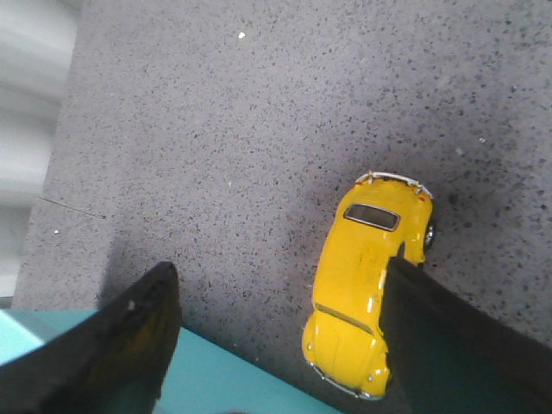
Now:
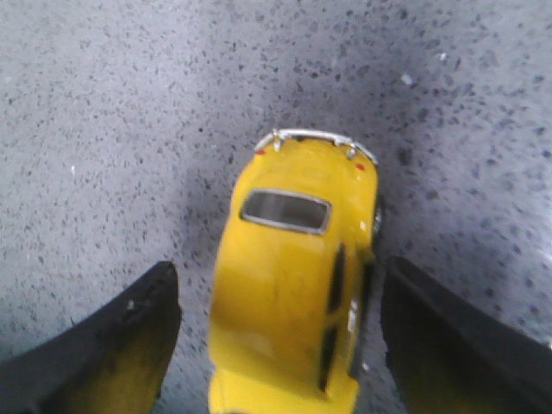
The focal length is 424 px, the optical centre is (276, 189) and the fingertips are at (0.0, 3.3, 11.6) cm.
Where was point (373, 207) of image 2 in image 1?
[427, 224]
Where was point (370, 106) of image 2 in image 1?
[434, 165]
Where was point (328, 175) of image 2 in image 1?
[400, 200]
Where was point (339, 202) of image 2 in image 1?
[405, 216]
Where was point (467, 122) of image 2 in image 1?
[494, 182]
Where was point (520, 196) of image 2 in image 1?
[525, 231]
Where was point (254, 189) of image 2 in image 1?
[353, 202]
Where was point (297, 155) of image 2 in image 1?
[383, 187]
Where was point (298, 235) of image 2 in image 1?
[378, 229]
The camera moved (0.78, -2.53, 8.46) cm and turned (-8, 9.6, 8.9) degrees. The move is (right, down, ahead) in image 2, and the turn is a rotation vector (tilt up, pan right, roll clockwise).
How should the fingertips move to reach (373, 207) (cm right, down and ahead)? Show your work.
Same point in image 1: (427, 224)
Lens distortion: small
Corrected for the turn = (427, 224) rotated by (8, -9.6, -8.9) degrees = (350, 147)
Disparity in y = 147 - 207 = -60 px
Pixels from centre = 147 - 189 = -42 px
Depth = (focal length × move down - pixels from centre × move ahead) / disparity = (424 × (-2.53) - (-42) × 8.46) / (-60) = (-1072.72 - (-355.32)) / (-60) = -717.4 / (-60) = 12.0 cm
Right of the camera = (x - centre x) × depth / focal length = (373 - 276) × 12.0 / 424 = 2.7 cm
Down from the camera = (y - centre y) × depth / focal length = (207 - 189) × 12.0 / 424 = 0.5 cm
Offset = (right, down, depth) - fingertips = (2.7, 0.5, 12.0) - (0.0, 3.3, 11.6) = (2.7, -2.8, 0.4) cm
Is that point where the fingertips would close? no
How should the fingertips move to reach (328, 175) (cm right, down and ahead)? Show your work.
Same point in image 1: (400, 200)
Lens distortion: small
Corrected for the turn = (400, 200) rotated by (8, -9.6, -8.9) degrees = (322, 128)
Disparity in y = 128 - 175 = -47 px
Pixels from centre = 128 - 189 = -61 px
Depth = (focal length × move down - pixels from centre × move ahead) / disparity = (424 × (-2.53) - (-61) × 8.46) / (-47) = (-1072.72 - (-516.06)) / (-47) = -556.66 / (-47) = 11.8 cm
Right of the camera = (x - centre x) × depth / focal length = (328 - 276) × 11.8 / 424 = 1.4 cm
Down from the camera = (y - centre y) × depth / focal length = (175 - 189) × 11.8 / 424 = -0.4 cm
Offset = (right, down, depth) - fingertips = (1.4, -0.4, 11.8) - (0.0, 3.3, 11.6) = (1.4, -3.7, 0.2) cm
Is that point where the fingertips would close? no
